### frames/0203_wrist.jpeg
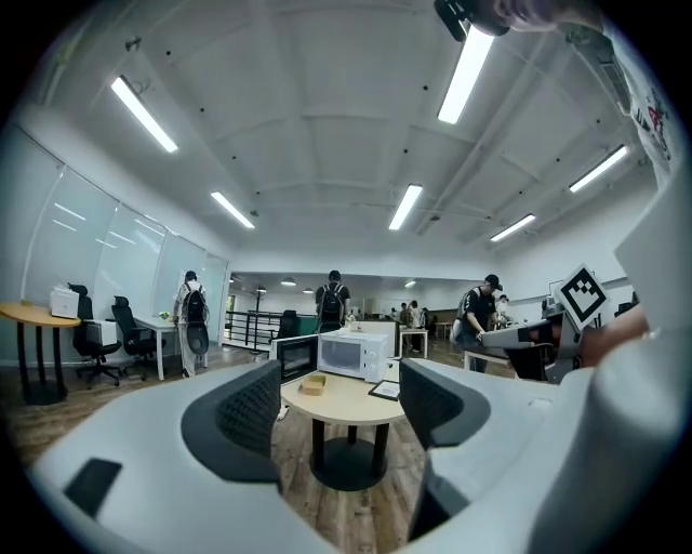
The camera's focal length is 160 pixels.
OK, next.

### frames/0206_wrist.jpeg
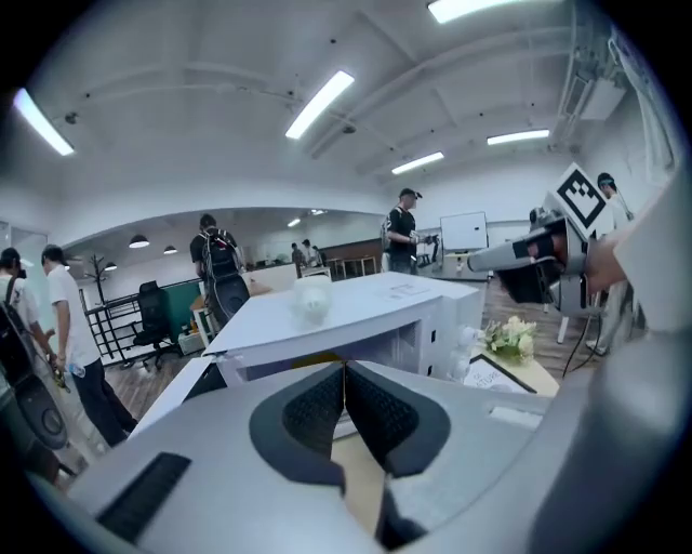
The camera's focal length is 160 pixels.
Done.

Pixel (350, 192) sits 14 ft from the camera.
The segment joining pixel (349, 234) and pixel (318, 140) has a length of 11 ft.
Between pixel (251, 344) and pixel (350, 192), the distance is 16 ft.
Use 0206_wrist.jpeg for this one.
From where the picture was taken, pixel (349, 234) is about 19 ft away.
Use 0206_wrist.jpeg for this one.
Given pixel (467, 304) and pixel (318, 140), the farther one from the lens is pixel (318, 140).
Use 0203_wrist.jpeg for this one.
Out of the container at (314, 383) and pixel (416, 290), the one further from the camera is pixel (416, 290).
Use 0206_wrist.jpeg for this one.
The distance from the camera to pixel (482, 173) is 11 ft.
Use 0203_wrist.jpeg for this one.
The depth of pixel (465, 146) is 6 ft.
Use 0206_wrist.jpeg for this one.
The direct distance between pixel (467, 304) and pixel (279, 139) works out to 14 ft.
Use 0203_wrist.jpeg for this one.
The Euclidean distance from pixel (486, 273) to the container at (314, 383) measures 19 ft.
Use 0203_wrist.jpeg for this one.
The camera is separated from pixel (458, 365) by 10 ft.
